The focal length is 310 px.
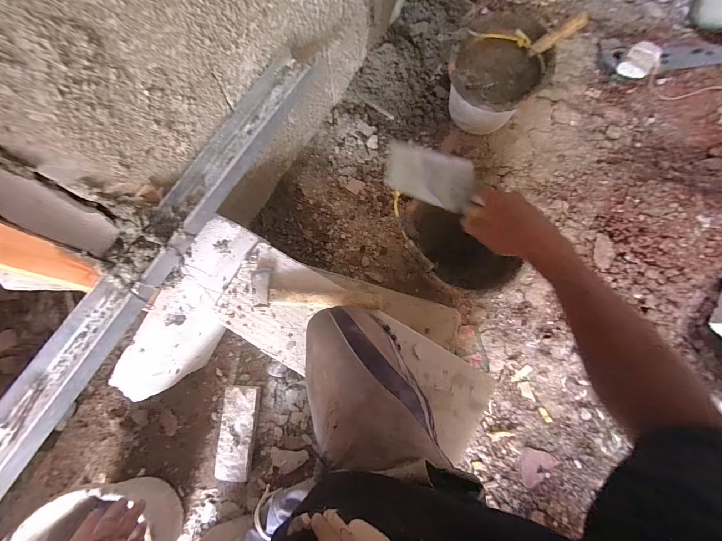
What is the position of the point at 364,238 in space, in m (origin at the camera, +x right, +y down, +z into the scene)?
(0.010, -0.091, 0.887)

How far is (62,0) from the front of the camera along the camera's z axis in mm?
314

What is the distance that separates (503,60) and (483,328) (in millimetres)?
707

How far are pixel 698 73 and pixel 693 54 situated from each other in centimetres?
6.3

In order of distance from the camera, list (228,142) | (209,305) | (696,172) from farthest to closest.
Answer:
1. (696,172)
2. (209,305)
3. (228,142)

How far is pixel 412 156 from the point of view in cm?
49.4

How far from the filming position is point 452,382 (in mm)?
648

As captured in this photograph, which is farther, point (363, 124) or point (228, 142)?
point (363, 124)

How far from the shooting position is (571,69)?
37.80 inches

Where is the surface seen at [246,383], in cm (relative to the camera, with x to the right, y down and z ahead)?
(-28.2, 27.9, 77.6)

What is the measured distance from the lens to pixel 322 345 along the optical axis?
510mm

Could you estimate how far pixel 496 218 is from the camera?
397mm

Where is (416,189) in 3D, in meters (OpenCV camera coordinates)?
(0.092, -0.135, 0.527)

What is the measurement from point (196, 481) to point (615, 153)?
4.344ft

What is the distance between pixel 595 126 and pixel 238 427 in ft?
4.008

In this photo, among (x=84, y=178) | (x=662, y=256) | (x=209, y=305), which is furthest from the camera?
(x=662, y=256)

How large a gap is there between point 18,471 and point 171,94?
560mm

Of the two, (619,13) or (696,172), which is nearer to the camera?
(696,172)

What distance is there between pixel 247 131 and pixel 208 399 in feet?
2.020

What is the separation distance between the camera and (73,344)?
0.484 meters

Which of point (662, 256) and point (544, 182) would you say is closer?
point (662, 256)

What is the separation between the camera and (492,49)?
83.3 centimetres

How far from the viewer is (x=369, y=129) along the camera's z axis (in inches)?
37.13
